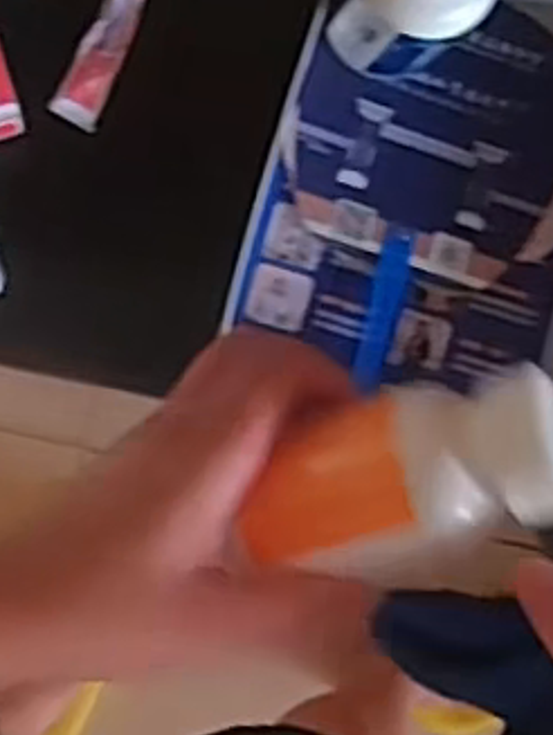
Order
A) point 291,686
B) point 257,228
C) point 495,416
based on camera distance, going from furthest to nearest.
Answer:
point 291,686
point 257,228
point 495,416

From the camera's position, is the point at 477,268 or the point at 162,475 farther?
the point at 477,268

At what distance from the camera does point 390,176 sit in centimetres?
75.2

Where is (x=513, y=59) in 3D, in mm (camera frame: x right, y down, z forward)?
(144, -187, 761)

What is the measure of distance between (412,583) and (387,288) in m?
0.38

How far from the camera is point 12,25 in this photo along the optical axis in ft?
2.81

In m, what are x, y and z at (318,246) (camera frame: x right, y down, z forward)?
(0.025, -0.073, 0.749)

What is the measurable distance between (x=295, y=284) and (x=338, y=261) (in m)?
0.03

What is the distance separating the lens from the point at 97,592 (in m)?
0.35

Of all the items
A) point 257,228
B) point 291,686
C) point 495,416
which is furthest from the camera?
point 291,686

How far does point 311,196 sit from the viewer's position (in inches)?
29.40

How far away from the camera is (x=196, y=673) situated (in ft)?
3.72

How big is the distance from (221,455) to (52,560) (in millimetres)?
56

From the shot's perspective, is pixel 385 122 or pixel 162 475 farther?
pixel 385 122

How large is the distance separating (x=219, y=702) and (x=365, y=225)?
0.54 m

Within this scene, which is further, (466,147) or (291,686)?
(291,686)

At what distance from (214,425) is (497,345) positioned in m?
0.42

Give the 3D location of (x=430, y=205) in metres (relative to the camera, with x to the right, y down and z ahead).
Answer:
(0.092, -0.097, 0.755)

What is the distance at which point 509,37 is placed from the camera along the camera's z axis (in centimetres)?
75.9

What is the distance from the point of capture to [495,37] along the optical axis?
29.86 inches

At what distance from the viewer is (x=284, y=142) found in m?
0.74

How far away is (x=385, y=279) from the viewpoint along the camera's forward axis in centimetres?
74.5

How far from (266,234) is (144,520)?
41.8 cm
